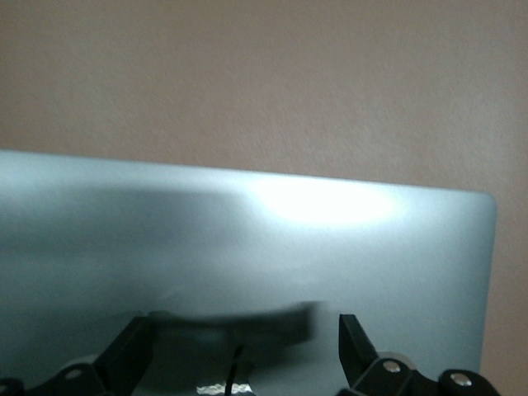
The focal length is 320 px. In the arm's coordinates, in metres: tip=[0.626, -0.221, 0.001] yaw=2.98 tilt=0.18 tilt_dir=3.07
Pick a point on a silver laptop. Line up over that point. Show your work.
Silver laptop: at (109, 241)
Going straight down, the gripper lands at: (246, 321)
Error right in the image: about -0.064 m
Error up in the image: about 0.045 m
Image right, in the arm's axes = (cos(yaw), sin(yaw)) = (cos(2.98), sin(2.98)) = (-0.987, 0.161)
Image up, in the arm's axes = (-sin(yaw), cos(yaw)) = (-0.161, -0.987)
Move = error right * image right + error up * image up = -0.064 * (-0.987, 0.161) + 0.045 * (-0.161, -0.987) = (0.056, -0.055) m
Target = tip + move = (0.626, -0.221) + (0.056, -0.055) = (0.682, -0.276) m
Length of the move = sqrt(0.056^2 + (-0.055)^2) = 0.078 m
Already lined up (within 0.02 m)? 0.078 >= 0.02, so no
